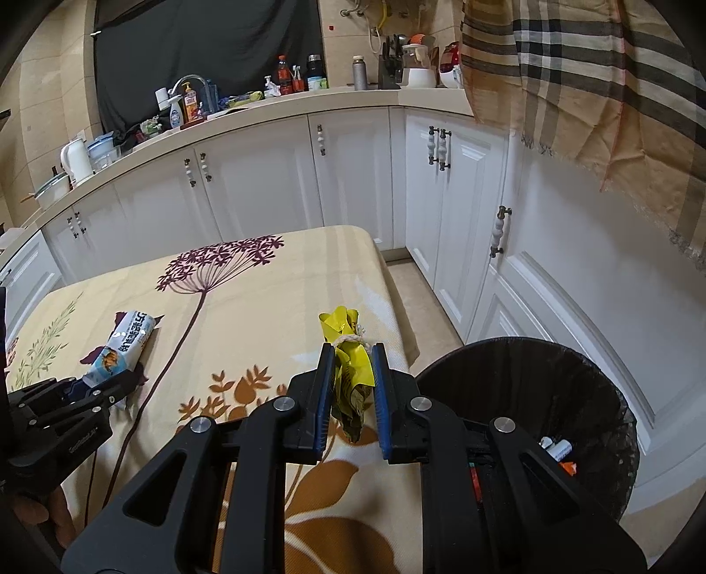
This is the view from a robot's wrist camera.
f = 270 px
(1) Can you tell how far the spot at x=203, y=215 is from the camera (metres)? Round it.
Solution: 0.95 metres
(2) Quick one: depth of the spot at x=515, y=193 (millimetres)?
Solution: 433 millimetres
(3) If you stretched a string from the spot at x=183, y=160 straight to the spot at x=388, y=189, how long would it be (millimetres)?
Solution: 821 millimetres
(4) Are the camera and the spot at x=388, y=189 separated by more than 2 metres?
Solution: no
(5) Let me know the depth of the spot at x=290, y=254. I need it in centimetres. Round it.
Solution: 28 centimetres
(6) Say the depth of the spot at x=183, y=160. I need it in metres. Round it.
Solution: 0.80 metres
